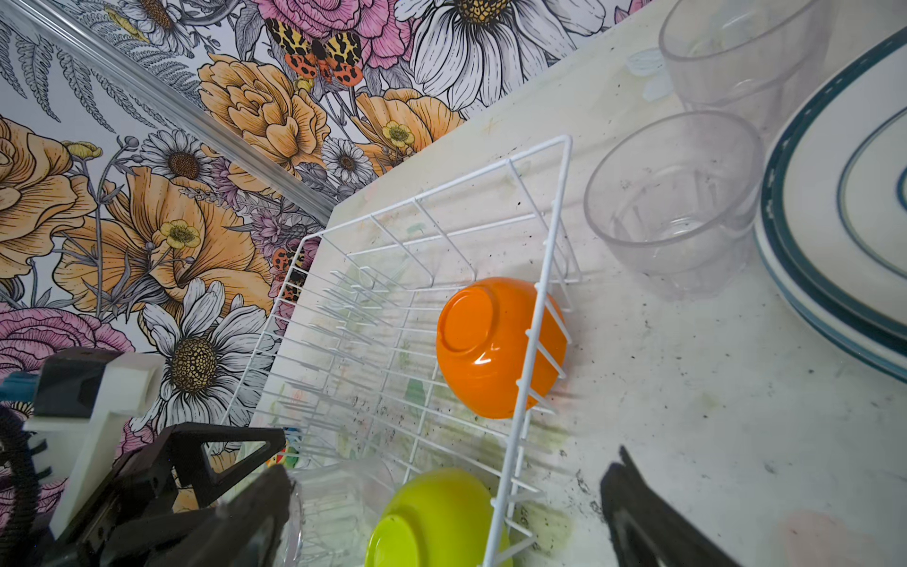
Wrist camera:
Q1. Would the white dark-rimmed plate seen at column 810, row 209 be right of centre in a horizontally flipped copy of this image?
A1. no

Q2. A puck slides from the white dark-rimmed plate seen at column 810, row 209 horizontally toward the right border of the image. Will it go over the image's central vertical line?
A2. no

